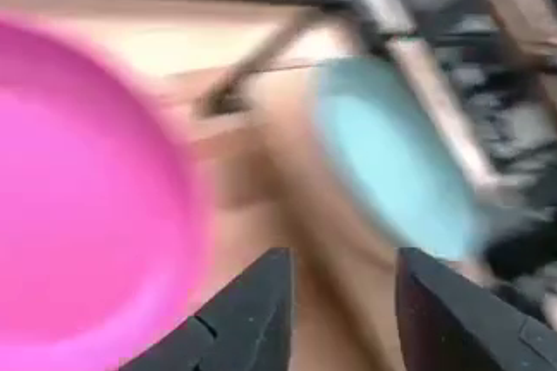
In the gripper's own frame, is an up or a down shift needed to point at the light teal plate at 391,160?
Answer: down
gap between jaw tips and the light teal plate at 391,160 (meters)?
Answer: ~0.364 meters
